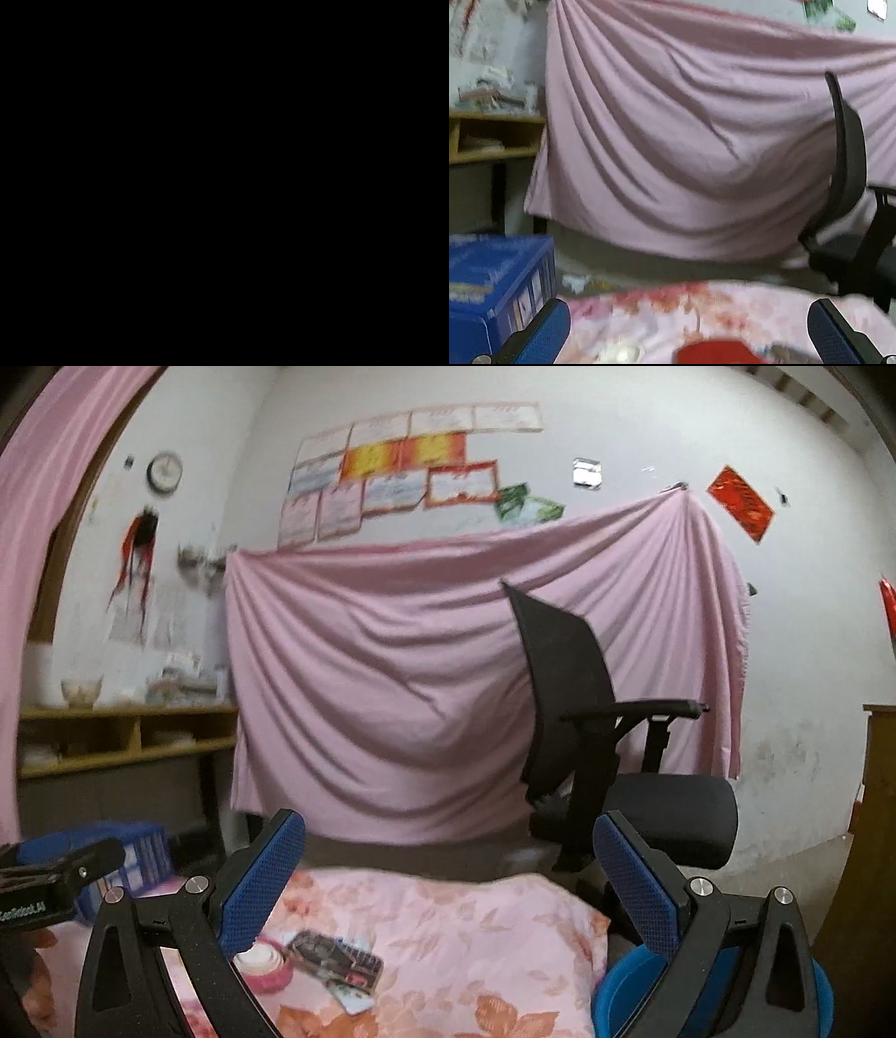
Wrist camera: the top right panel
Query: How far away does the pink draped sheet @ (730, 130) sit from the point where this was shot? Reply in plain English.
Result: Relative to the camera, the pink draped sheet @ (730, 130) sits at a depth of 103.6 centimeters.
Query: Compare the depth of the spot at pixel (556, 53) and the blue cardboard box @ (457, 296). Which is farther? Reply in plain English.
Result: Given the spot at pixel (556, 53) and the blue cardboard box @ (457, 296), the farther one from the lens is the spot at pixel (556, 53).
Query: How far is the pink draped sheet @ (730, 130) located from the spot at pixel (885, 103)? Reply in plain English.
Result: Taking depth into account, the pink draped sheet @ (730, 130) and the spot at pixel (885, 103) are 70.7 centimeters apart.
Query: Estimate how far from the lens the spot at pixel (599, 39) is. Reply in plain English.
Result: The spot at pixel (599, 39) appears at a camera distance of 105.7 centimeters.
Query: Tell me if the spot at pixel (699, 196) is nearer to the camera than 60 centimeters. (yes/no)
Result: no
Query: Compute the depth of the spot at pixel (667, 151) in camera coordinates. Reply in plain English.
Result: In camera coordinates, the spot at pixel (667, 151) has a depth of 105.9 centimeters.
